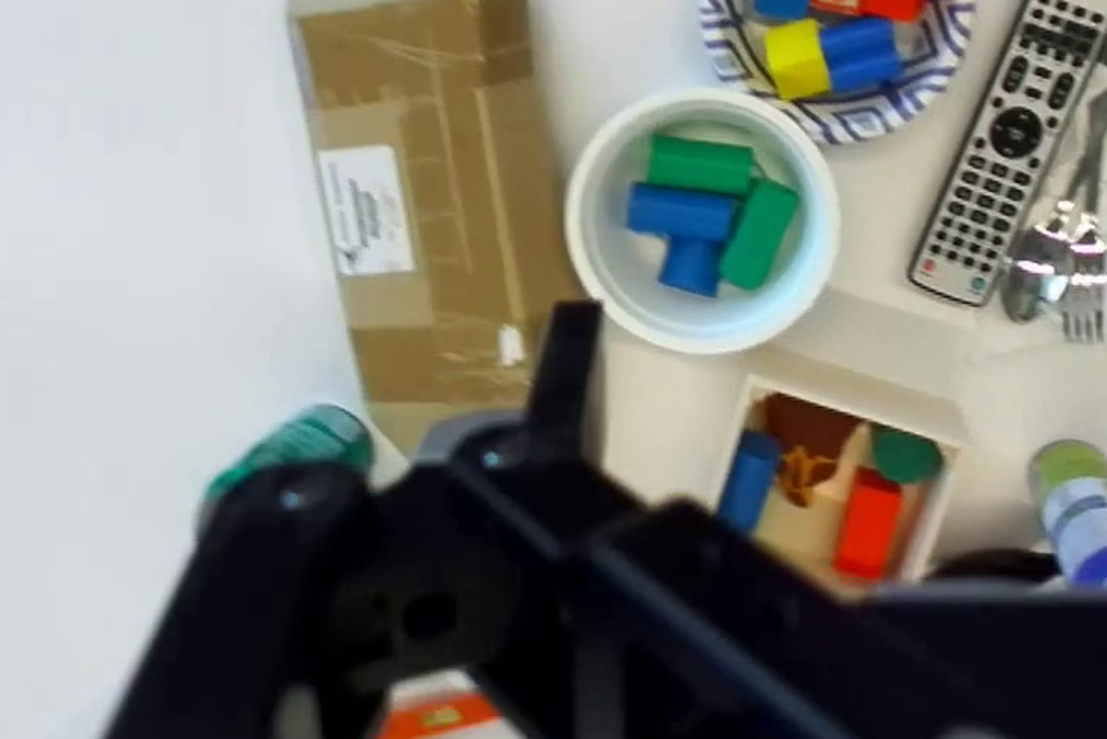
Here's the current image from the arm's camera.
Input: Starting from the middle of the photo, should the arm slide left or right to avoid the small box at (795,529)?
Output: left
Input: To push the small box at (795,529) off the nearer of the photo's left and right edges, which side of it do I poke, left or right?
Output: left
